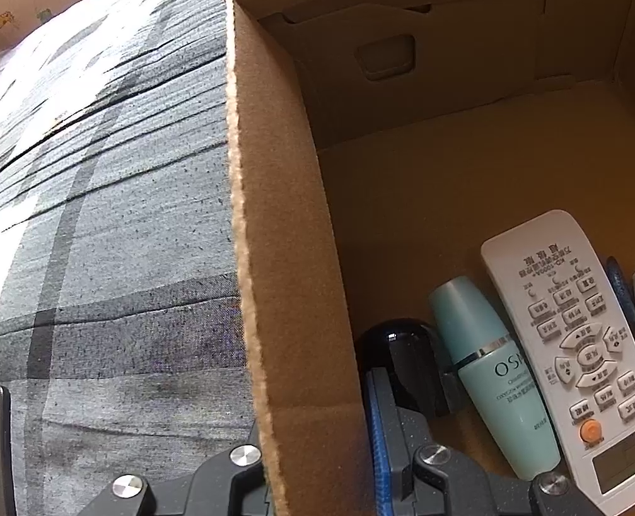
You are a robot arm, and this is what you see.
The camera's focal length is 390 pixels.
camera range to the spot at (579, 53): 6.6 inches
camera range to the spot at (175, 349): 7.8 inches
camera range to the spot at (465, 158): 7.7 inches
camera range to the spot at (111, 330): 8.6 inches
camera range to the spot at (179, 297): 8.4 inches
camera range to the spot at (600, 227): 6.2 inches
